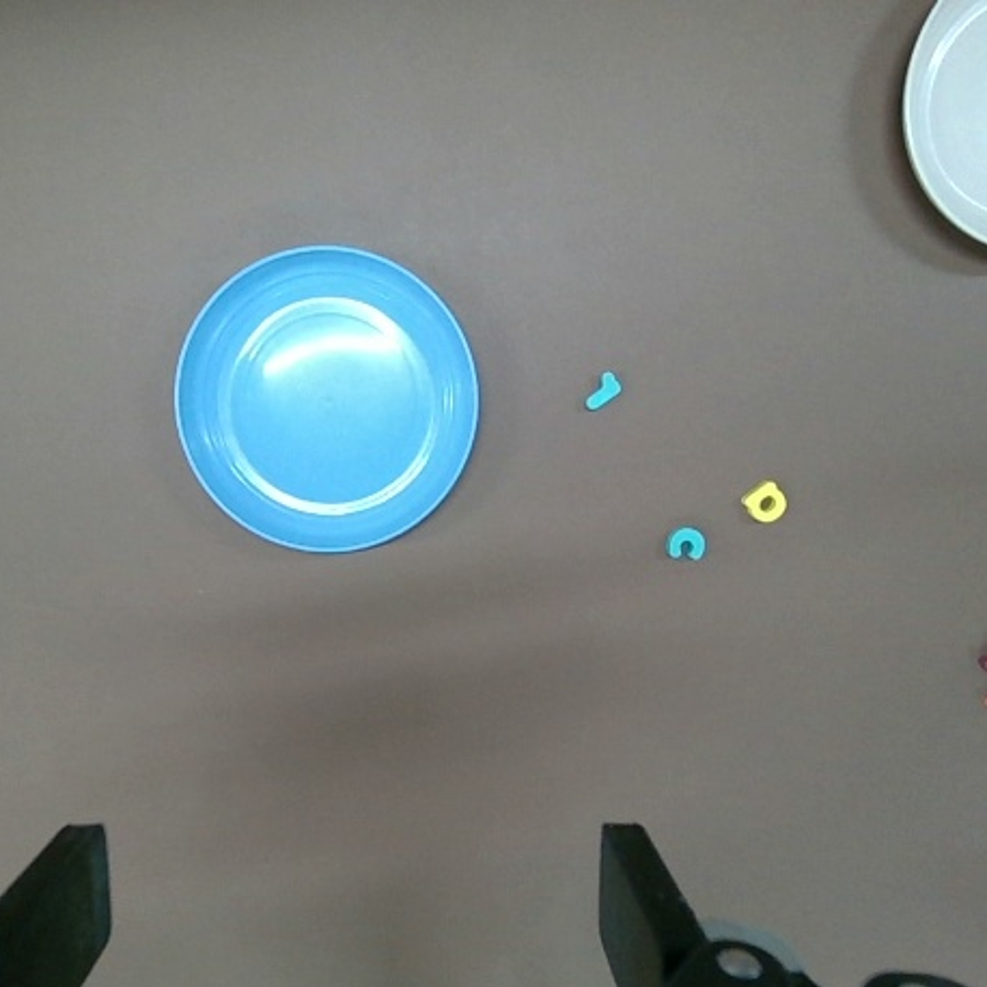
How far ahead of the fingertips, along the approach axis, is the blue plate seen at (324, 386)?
Approximately 40.8 centimeters.
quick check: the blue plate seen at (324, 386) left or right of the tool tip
I'm going with left.
